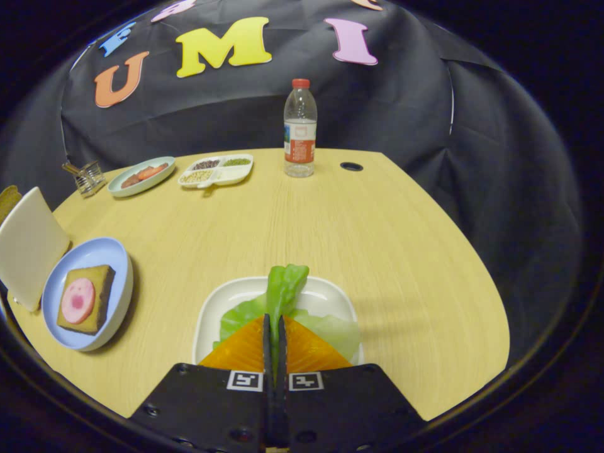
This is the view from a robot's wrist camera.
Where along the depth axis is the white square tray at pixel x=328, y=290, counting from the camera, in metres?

0.190 m

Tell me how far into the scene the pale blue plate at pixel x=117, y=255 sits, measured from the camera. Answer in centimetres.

19.6 cm

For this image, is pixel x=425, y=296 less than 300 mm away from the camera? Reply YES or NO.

YES

